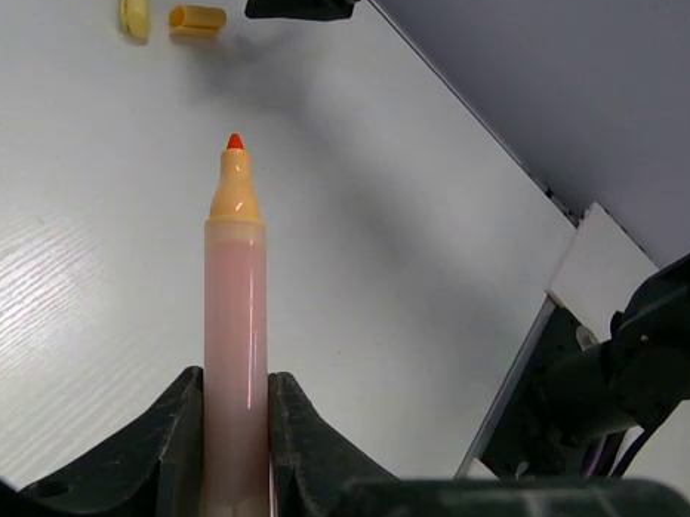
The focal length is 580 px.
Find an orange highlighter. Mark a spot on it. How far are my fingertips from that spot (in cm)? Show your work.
Where the fingertips would meet: pixel (239, 381), depth ≈ 14.9 cm
Orange highlighter: pixel (236, 257), depth ≈ 13.0 cm
Ahead = object depth - fingertip depth = 13.0 - 14.9 = -1.9 cm
Right of the fingertips ≈ 0.0 cm
Down from the fingertips ≈ -3.0 cm
Straight-line distance = √(ahead² + right² + down²) = √((-1.9)² + 0.0² + (-3.0)²) = 3.6 cm
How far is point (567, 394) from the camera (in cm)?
41.7
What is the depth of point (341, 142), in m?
0.471
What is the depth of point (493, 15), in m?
0.589
